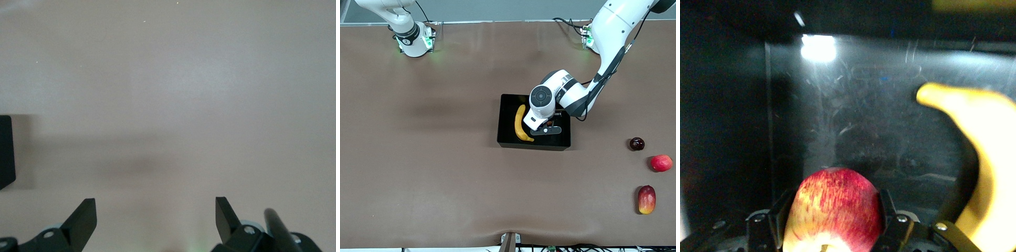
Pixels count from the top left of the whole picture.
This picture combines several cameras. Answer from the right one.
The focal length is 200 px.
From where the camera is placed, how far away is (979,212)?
0.165m

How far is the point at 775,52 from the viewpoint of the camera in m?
0.190

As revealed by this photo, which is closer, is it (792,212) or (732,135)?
(792,212)

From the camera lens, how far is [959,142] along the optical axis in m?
0.179

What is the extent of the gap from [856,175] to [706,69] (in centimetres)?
12.8

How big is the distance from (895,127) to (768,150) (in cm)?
13.5

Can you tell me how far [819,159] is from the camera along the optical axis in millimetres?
212

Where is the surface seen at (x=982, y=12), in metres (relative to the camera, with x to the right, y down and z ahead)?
(0.073, -0.063, 0.110)

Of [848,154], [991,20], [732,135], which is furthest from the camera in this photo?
[848,154]

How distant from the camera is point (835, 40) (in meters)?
0.176

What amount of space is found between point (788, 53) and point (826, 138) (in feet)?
0.290

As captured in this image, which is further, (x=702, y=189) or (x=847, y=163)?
(x=847, y=163)

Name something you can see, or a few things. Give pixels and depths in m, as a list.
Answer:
- box [869,120]: 0.191 m
- apple [836,209]: 0.118 m

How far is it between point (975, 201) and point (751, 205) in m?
0.212

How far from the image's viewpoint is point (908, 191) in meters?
0.201

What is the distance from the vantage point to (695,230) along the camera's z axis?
0.148m

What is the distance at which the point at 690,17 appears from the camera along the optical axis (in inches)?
4.79

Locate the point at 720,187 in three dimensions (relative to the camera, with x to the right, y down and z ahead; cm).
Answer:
(-10.5, 4.8, 16.5)
